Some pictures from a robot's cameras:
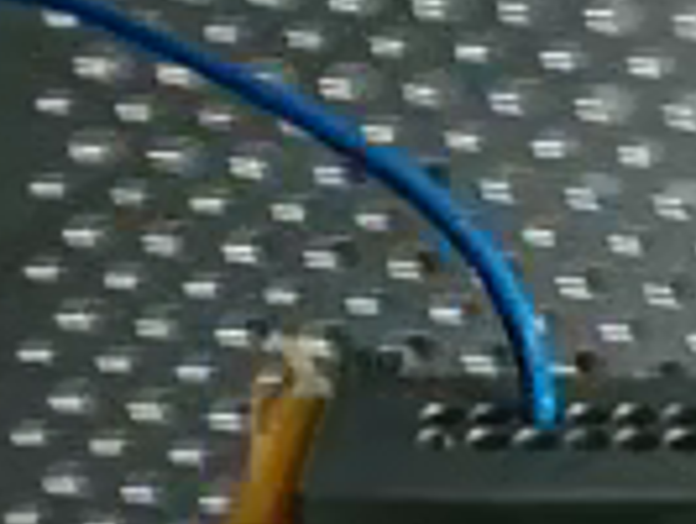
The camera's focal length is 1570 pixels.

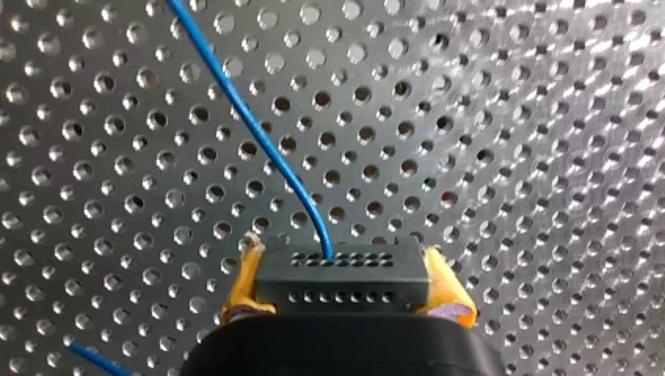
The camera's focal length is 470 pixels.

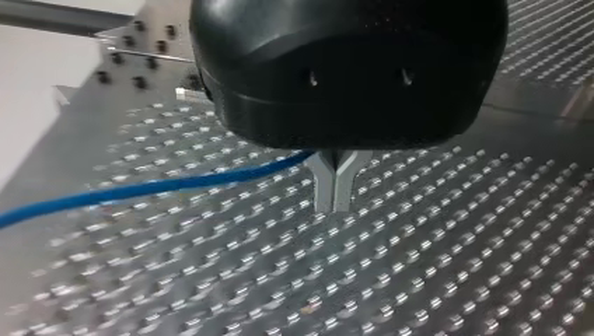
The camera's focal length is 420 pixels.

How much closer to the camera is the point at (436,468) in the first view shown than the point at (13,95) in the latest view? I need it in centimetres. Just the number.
22.8
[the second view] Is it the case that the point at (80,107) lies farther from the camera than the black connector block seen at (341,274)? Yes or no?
Yes
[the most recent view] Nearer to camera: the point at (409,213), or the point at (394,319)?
point at (394,319)
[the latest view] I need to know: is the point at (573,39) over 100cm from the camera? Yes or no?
No
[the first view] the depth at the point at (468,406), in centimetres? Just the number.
11.9
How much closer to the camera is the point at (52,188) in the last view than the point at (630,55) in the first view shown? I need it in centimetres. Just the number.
8.5
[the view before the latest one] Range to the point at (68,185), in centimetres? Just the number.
23.1
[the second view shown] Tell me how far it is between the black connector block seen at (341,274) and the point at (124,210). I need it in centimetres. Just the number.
16.6
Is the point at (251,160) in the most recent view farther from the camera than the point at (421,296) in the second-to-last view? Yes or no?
Yes
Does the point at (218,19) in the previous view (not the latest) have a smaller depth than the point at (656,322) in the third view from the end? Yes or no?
Yes
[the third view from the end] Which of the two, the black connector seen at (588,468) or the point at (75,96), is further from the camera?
point at (75,96)
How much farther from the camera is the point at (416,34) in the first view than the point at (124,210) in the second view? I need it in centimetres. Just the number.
12.2
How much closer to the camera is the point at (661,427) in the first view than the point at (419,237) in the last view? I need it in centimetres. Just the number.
15.9
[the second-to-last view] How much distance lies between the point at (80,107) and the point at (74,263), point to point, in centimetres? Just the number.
7.9
